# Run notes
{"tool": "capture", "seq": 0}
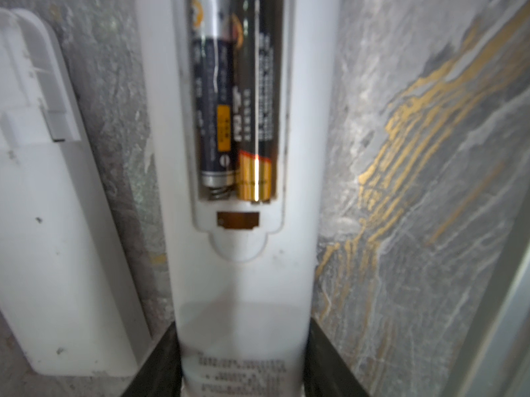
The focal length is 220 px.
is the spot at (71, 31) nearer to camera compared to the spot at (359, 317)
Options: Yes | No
Yes
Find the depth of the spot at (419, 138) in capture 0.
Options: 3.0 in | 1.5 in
3.0 in
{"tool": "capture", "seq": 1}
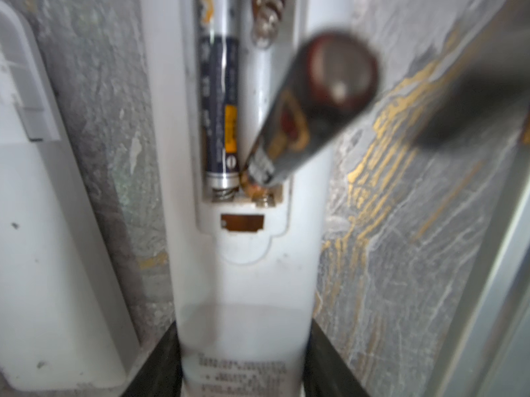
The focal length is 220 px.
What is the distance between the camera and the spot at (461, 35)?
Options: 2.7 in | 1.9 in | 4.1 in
2.7 in
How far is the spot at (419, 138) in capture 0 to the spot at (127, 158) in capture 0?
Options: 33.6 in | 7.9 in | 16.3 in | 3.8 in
3.8 in
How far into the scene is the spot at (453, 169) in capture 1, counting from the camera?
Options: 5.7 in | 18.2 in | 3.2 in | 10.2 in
3.2 in
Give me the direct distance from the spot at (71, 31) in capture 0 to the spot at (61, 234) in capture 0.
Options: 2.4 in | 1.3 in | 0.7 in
2.4 in
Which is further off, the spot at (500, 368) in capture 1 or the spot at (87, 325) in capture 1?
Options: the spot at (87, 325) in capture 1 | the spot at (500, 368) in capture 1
the spot at (500, 368) in capture 1
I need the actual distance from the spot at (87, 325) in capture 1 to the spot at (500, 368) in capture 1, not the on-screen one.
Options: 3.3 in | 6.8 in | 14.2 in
6.8 in
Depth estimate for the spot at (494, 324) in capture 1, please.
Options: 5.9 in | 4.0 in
4.0 in
